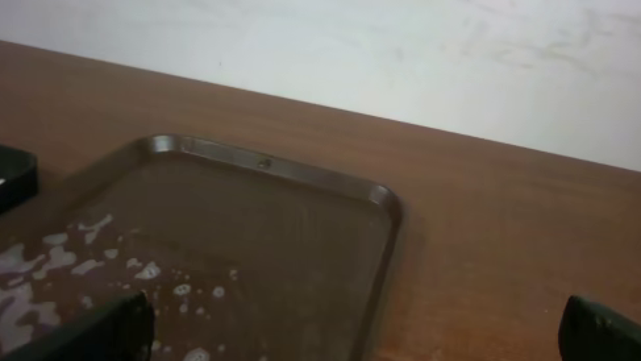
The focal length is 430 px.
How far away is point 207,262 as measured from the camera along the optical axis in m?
0.34

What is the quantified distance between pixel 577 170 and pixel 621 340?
0.56 m

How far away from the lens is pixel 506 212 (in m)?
0.45

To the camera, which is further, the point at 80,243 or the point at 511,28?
the point at 511,28

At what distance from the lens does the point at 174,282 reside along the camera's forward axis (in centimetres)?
32.4

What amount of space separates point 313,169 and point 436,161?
170 mm

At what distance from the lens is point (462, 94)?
0.58 m

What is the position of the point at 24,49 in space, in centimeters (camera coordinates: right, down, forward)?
(-48.6, -21.7, 72.7)

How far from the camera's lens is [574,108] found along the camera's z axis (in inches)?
21.74

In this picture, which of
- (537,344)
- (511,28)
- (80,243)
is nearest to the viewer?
(537,344)

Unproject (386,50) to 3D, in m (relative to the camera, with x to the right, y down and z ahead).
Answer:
(0.093, -0.182, 0.584)

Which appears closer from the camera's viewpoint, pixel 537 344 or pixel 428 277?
pixel 537 344

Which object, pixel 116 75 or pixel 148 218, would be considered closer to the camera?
pixel 148 218

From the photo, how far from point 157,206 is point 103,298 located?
11.0 cm

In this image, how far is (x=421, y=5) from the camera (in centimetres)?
54.4

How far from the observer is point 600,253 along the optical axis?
398 millimetres

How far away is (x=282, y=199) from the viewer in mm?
426

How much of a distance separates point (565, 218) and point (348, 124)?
29.8 cm

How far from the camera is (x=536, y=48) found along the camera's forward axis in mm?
530

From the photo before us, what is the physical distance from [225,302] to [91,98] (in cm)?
42.0

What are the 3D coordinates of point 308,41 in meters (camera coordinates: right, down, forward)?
(-0.016, -0.200, 0.608)

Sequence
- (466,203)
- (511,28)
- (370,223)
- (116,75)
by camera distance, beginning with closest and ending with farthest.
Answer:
1. (370,223)
2. (466,203)
3. (511,28)
4. (116,75)

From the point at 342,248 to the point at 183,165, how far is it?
20.5 centimetres
